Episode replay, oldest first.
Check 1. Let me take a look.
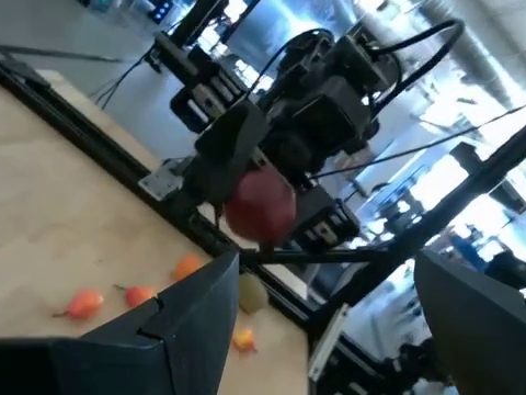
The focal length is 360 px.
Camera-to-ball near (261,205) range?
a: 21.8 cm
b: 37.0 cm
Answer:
a
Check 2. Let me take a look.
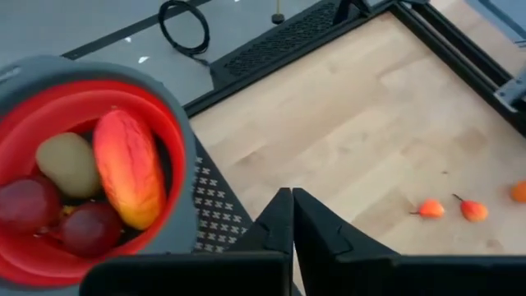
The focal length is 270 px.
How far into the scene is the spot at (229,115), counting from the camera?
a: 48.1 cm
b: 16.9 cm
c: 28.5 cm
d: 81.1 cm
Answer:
a
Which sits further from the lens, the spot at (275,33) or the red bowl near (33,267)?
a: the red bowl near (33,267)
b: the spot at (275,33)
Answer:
b
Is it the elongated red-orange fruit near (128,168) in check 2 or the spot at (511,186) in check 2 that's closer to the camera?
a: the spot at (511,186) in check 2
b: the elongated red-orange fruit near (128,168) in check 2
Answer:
b
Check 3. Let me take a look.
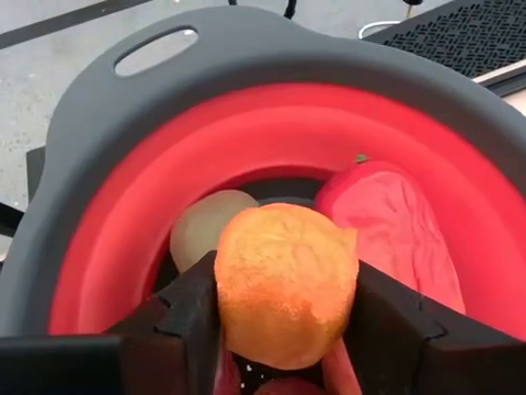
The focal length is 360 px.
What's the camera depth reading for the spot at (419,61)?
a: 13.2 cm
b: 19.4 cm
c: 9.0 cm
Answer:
a
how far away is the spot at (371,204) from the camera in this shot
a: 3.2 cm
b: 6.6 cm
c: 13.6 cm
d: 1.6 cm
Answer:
c
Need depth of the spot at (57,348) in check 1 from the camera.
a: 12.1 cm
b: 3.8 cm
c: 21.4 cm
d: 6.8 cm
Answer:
b
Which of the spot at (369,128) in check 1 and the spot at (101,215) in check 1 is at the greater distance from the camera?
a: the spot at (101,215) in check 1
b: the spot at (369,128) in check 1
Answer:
a
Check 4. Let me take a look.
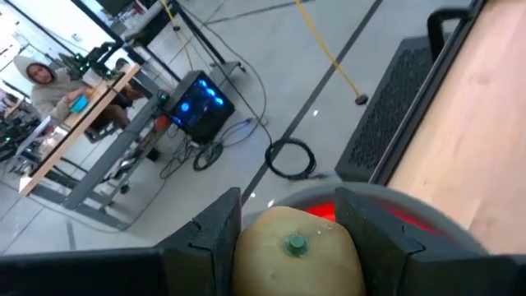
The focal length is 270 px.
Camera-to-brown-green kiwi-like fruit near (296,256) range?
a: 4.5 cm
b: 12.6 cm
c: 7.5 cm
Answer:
c
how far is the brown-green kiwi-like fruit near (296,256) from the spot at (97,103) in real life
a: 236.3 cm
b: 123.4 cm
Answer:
a
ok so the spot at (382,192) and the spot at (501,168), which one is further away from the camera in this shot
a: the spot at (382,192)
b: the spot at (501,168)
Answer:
b
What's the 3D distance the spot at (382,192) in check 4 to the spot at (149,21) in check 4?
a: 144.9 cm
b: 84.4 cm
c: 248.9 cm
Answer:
c
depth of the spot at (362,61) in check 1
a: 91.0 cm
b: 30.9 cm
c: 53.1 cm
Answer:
b
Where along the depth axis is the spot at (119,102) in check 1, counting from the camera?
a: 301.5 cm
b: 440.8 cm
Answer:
a
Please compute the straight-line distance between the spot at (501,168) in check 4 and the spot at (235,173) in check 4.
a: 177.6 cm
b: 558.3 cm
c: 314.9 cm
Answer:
a
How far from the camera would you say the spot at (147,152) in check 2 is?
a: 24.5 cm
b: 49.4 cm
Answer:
a
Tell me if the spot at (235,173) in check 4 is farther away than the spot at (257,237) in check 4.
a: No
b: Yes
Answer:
b
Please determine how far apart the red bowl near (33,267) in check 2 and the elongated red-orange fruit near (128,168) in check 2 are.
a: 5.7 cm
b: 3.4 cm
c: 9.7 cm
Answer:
c
